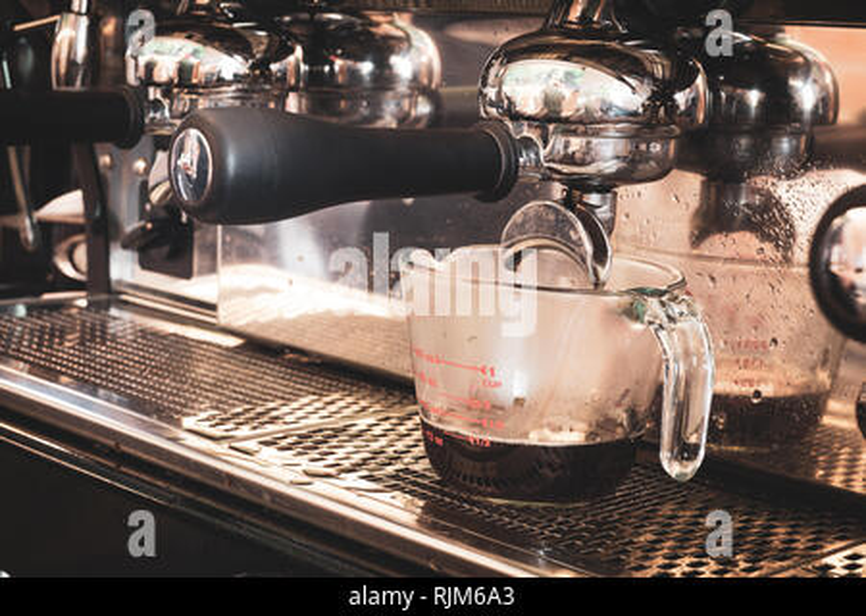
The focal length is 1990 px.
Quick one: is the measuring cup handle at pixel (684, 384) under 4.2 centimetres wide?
yes
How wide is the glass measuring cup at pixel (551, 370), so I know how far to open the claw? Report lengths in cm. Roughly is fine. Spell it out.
nine centimetres
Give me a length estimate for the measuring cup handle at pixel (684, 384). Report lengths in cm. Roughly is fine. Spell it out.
six centimetres
